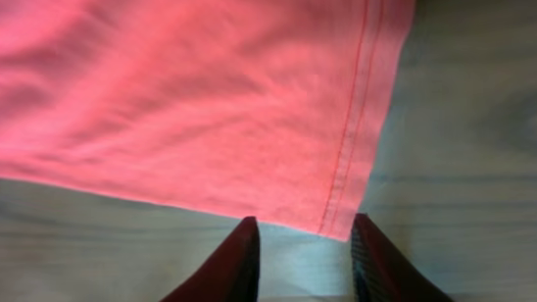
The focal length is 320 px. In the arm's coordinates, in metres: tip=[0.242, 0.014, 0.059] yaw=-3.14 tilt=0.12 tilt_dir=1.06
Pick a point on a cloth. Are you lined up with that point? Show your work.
Cloth: pixel (194, 62)
Spot straight below the gripper: (313, 117)
Offset right in the picture ≈ -0.057 m
Offset up in the picture ≈ 0.027 m
Picture right, in the arm's axes = (cos(yaw), sin(yaw)) = (cos(-3.14), sin(-3.14)) = (-1.000, -0.002)
Picture up, in the arm's axes = (-sin(yaw), cos(yaw)) = (0.002, -1.000)
Move = offset right × picture right + offset up × picture up = -0.057 × (-1.000, -0.002) + 0.027 × (0.002, -1.000) = (0.057, -0.027) m
Goal = tip + move = (0.242, 0.014) + (0.057, -0.027) = (0.299, -0.013) m
Length of the move = √(0.057² + (-0.027)²) = 0.063 m
Lined up (within 0.02 m)? 0.063 ≥ 0.02, so no
